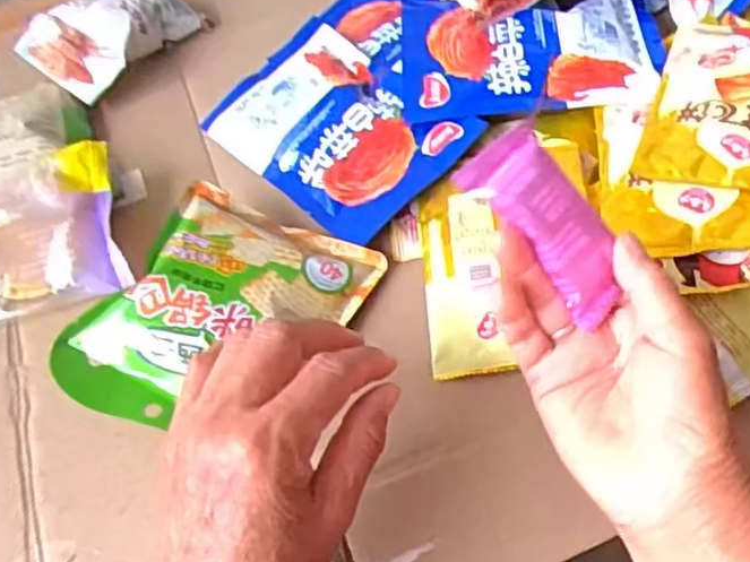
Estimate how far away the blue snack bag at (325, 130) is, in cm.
48.2
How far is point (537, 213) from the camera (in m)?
0.31
